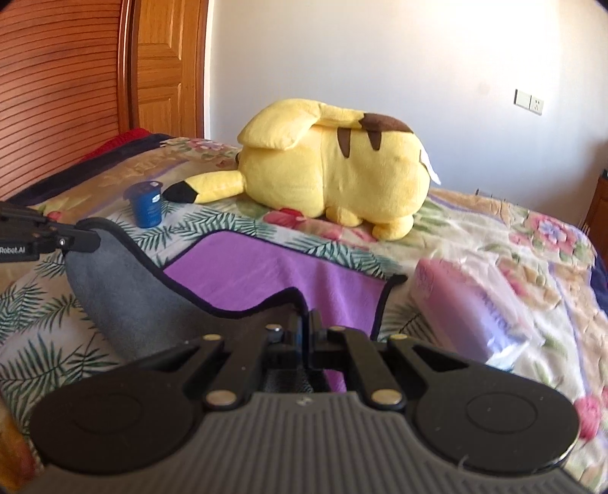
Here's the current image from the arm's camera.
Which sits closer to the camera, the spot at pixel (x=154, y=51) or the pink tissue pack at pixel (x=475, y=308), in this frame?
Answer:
the pink tissue pack at pixel (x=475, y=308)
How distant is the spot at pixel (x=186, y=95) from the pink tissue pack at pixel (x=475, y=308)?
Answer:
1883mm
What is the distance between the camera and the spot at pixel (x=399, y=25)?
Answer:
1028mm
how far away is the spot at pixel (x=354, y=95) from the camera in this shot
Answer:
1333mm
